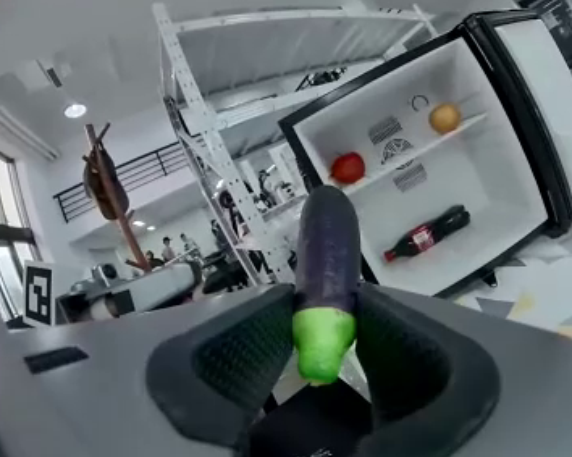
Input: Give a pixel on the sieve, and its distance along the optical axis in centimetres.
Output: No sieve in view, so I can't say.
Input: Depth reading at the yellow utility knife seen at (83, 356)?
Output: I can't see the yellow utility knife here.
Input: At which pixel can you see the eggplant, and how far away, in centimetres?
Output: (330, 244), 11.9 cm
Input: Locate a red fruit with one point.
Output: (346, 168)
